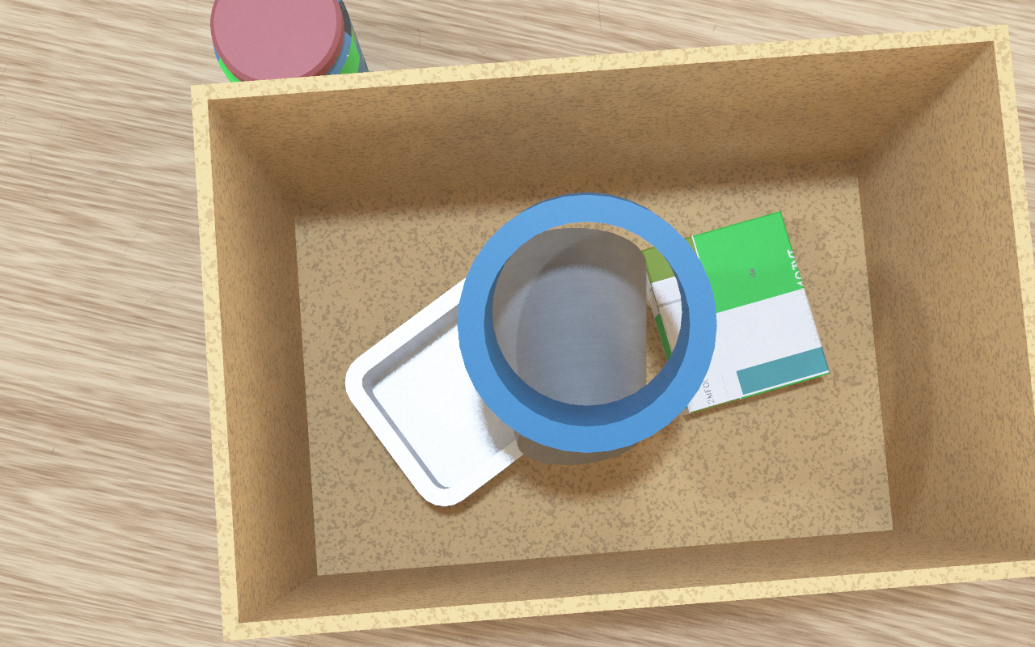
Q: What's the camera depth reading for the cup at (574,323)?
A: 0.61 m
Q: Need depth of the box at (747,310) from the camera.
A: 0.72 m
Q: Depth-wise, which is further back, the point at (145,51) or the point at (901,562)?
A: the point at (145,51)
Q: In this picture, how far from the camera is the point at (420,352)?
A: 0.75 m
Q: Find the distance between the point at (867,183) and the camera.
A: 0.74 m
Q: camera to the point at (302,456) distance pls
A: 0.72 m
